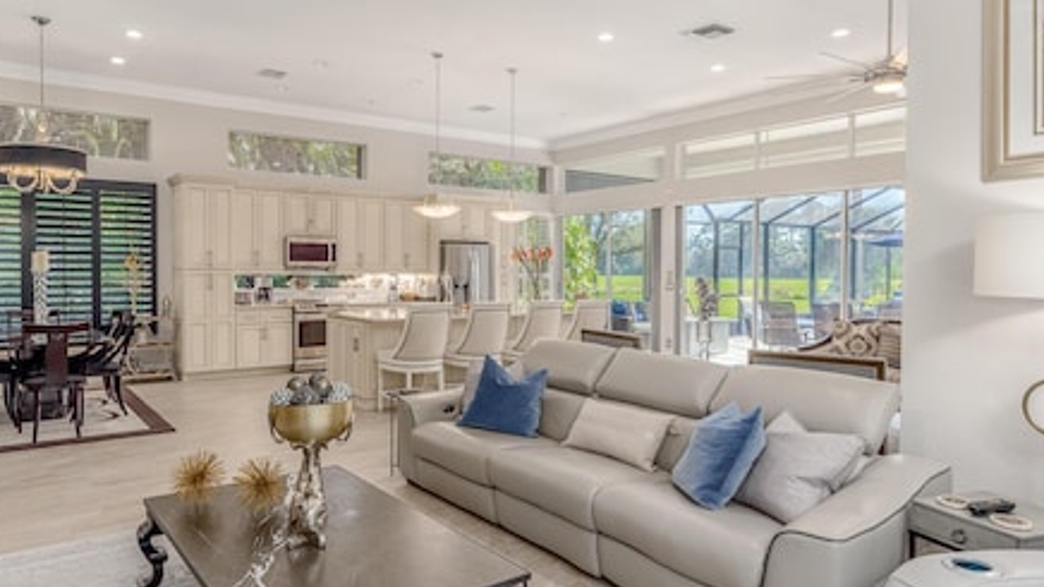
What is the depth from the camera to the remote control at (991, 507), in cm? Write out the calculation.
Opposite edges: (966, 509), (1015, 504)
Actual span parallel to the image plane ≈ 16.1 cm
Span in pixels = sqrt((1015 - 966)^2 + (509 - 504)^2) = 49 px
Focal length ≈ 710 px
Distance = focal length * actual span / span in pixels = 710 * 16.1 / 49 = 233.3 cm
